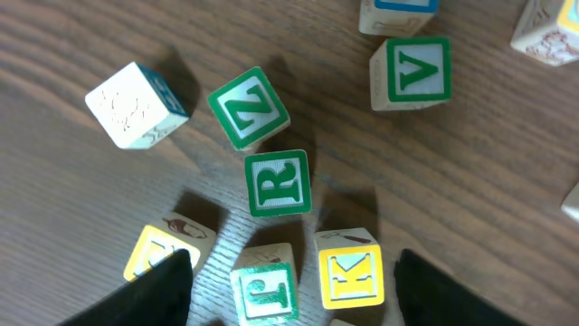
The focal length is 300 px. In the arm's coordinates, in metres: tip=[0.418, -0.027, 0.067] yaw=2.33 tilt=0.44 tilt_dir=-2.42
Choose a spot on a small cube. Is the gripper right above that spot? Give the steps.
Small cube: pixel (346, 247)
Spot straight below the gripper: (287, 219)
Gap right in the image ≈ 0.028 m
Gap up in the image ≈ -0.007 m
Image right, in the arm's axes = (cos(yaw), sin(yaw)) = (cos(2.33), sin(2.33)) = (-0.688, 0.725)
Image up, in the arm's axes = (-sin(yaw), cos(yaw)) = (-0.725, -0.688)
Move = gap right · image right + gap up · image up = 0.028 · (-0.688, 0.725) + (-0.007) · (-0.725, -0.688) = (-0.014, 0.025) m
New position = tip + move = (0.418, -0.027) + (-0.014, 0.025) = (0.404, -0.002) m
Length of the move = √((-0.014)² + 0.025²) = 0.029 m
Lined up (within 0.02 m)? 0.029 ≥ 0.02, so no
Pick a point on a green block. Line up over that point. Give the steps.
Green block: pixel (276, 170)
Spot straight below the gripper: (287, 219)
Gap right in the image ≈ -0.006 m
Gap up in the image ≈ 0.030 m
Image right, in the arm's axes = (cos(yaw), sin(yaw)) = (cos(2.33), sin(2.33)) = (-0.688, 0.725)
Image up, in the arm's axes = (-sin(yaw), cos(yaw)) = (-0.725, -0.688)
Move = gap right · image right + gap up · image up = -0.006 · (-0.688, 0.725) + 0.030 · (-0.725, -0.688) = (-0.018, -0.025) m
New position = tip + move = (0.418, -0.027) + (-0.018, -0.025) = (0.400, -0.052) m
Length of the move = √((-0.018)² + (-0.025)²) = 0.031 m
Lined up before moving (within 0.02 m)? 0.031 ≥ 0.02, so no
